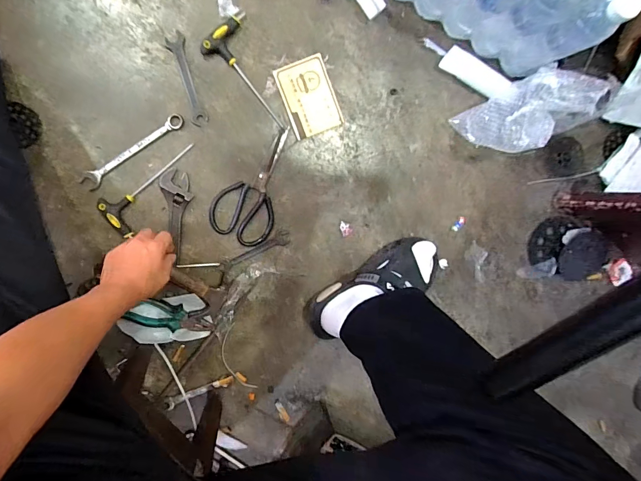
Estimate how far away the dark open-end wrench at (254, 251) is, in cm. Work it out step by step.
Opposite edges: (222, 268), (289, 234)
Physical span across the view: about 14.4 cm
Apparent span = sqrt((289 - 222)^2 + (268 - 234)^2) = 75 px
Focal length: about 360 px
Depth = focal length * physical span / apparent span = 360 * 14.4 / 75 = 69.1 cm
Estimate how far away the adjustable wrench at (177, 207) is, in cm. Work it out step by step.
Opposite edges: (163, 175), (179, 259)
Physical span across the view: about 15.8 cm
Apparent span = sqrt((179 - 163)^2 + (259 - 175)^2) = 86 px
Depth = focal length * physical span / apparent span = 360 * 15.8 / 86 = 66.1 cm
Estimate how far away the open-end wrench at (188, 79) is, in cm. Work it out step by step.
Opposite edges: (175, 32), (206, 122)
Physical span across the view: about 16.8 cm
Apparent span = sqrt((206 - 175)^2 + (122 - 32)^2) = 95 px
Depth = focal length * physical span / apparent span = 360 * 16.8 / 95 = 63.7 cm
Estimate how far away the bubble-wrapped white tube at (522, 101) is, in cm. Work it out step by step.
Opposite edges: (424, 44), (618, 83)
Physical span across the view: about 34.3 cm
Apparent span = sqrt((618 - 424)^2 + (83 - 44)^2) = 198 px
Depth = focal length * physical span / apparent span = 360 * 34.3 / 198 = 62.4 cm
